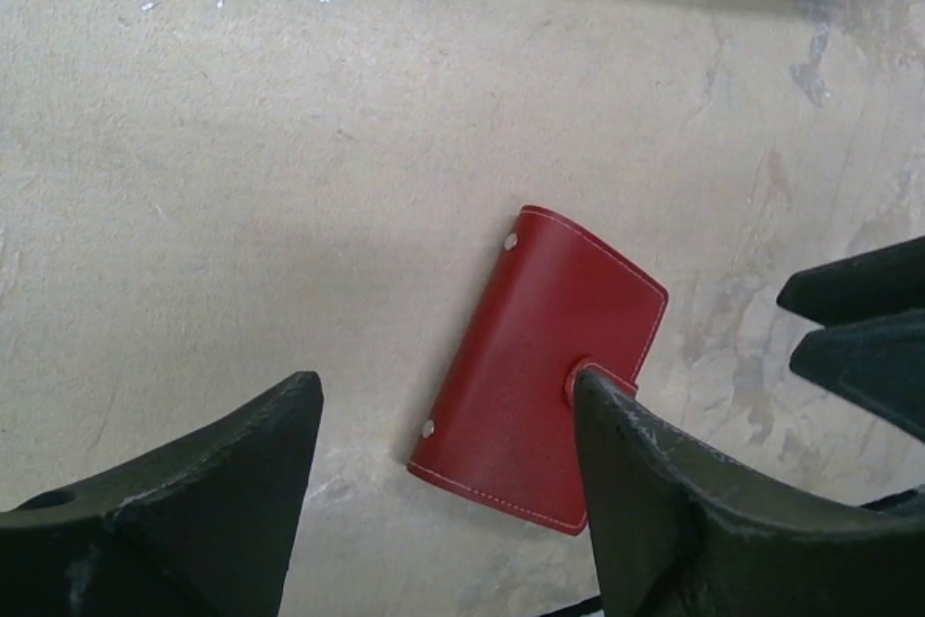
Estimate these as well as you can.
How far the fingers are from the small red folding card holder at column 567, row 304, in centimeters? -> 8.6
